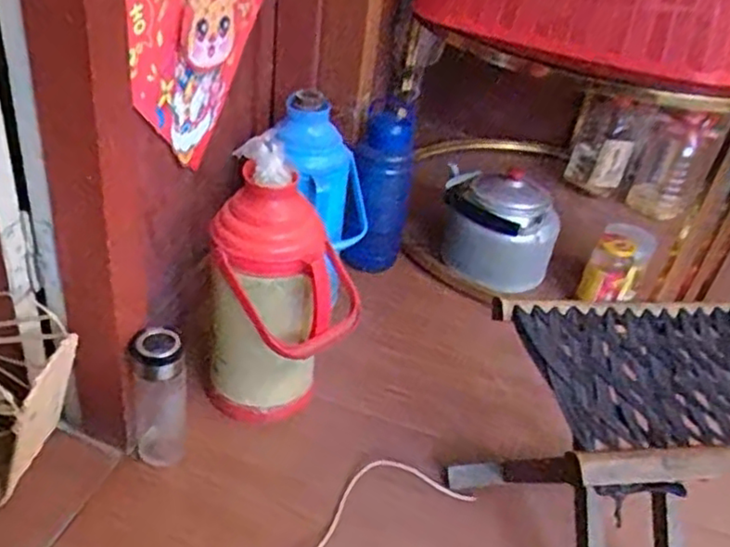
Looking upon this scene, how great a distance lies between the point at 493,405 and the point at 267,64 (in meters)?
0.66

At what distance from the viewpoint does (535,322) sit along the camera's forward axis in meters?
0.77

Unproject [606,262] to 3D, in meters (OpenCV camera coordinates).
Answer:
(0.433, -0.019, 1.263)

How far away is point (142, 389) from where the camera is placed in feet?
2.73

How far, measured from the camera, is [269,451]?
0.95m

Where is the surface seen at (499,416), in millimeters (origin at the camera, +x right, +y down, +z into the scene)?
(206, 220, 1070)

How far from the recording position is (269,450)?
3.130 feet

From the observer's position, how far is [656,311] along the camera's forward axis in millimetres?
835

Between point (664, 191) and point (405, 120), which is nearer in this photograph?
point (405, 120)

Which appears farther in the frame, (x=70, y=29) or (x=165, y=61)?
(x=165, y=61)

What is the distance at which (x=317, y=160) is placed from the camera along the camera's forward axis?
1.06 m

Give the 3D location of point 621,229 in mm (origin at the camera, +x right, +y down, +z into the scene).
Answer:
(514, -89, 1416)

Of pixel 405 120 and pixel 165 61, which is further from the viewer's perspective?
pixel 405 120

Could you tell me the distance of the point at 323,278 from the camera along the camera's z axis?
87.2 centimetres

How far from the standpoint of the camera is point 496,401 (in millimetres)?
1098

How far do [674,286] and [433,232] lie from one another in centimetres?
47.1

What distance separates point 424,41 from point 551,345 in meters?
0.77

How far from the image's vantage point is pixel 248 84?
3.775 ft

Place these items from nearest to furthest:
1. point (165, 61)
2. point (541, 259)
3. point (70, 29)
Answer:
point (70, 29) < point (165, 61) < point (541, 259)

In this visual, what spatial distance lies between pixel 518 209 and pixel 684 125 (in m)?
0.68

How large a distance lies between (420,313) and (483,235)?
0.20 meters

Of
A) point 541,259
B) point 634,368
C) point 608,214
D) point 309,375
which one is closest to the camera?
point 634,368

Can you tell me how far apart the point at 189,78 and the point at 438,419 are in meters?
0.61
